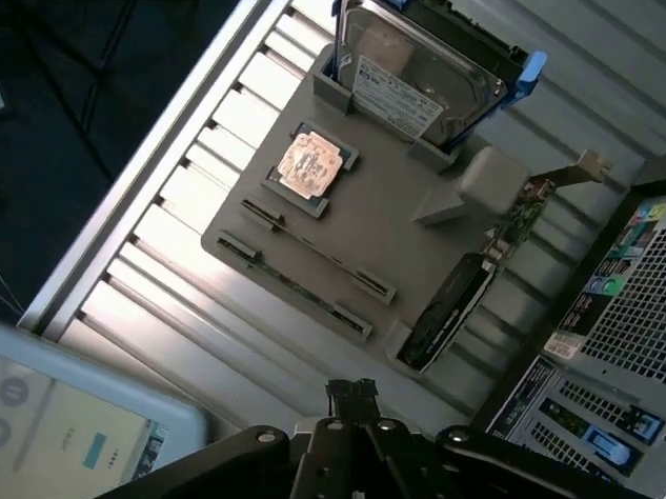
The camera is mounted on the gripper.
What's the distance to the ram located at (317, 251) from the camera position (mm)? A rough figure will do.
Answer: approximately 327mm
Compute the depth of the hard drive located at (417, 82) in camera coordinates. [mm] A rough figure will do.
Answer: approximately 249mm
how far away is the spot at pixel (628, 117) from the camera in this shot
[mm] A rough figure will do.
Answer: approximately 365mm
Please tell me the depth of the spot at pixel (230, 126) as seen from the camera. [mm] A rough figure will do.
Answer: approximately 356mm
